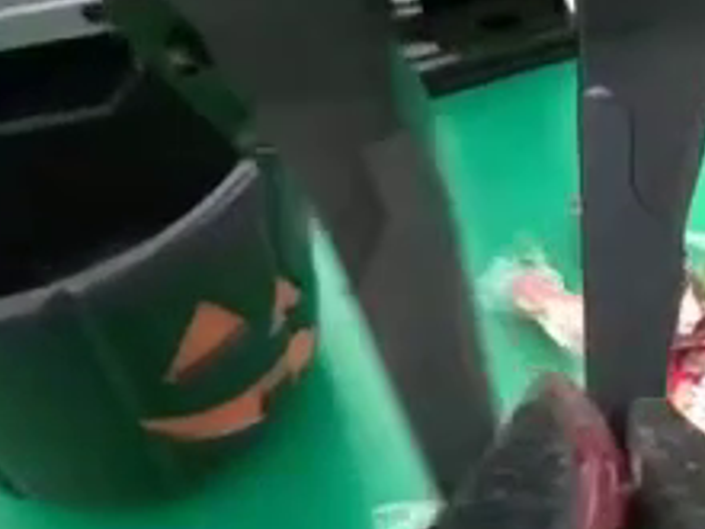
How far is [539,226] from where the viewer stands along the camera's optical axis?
0.469 metres

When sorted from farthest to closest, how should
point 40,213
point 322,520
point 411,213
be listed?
point 40,213 > point 322,520 > point 411,213

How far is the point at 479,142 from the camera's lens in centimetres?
51.8

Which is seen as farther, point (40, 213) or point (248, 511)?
point (40, 213)

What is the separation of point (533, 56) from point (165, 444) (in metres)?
0.305

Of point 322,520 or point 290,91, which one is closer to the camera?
point 290,91

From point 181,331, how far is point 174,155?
5.49 inches

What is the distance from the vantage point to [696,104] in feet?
0.365

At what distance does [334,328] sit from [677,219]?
0.341m

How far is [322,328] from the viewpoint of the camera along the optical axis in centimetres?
44.9

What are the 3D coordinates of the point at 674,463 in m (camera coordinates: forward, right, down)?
(0.084, 0.027, 0.017)

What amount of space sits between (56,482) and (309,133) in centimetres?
27.9

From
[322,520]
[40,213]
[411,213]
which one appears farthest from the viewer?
[40,213]

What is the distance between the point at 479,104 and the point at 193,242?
0.894ft

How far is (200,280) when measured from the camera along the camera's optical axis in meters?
0.313

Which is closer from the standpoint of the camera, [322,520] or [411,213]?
[411,213]

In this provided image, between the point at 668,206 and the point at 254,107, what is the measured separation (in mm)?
48

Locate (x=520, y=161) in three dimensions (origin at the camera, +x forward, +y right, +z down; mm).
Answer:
(502, 83, -50)

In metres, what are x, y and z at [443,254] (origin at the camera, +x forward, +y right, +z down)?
(0.116, 0.011, -0.001)

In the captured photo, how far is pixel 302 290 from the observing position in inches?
14.88

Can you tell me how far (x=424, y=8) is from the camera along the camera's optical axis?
0.482ft

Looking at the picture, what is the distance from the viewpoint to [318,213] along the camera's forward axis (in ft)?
0.389

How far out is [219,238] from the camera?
0.310 meters
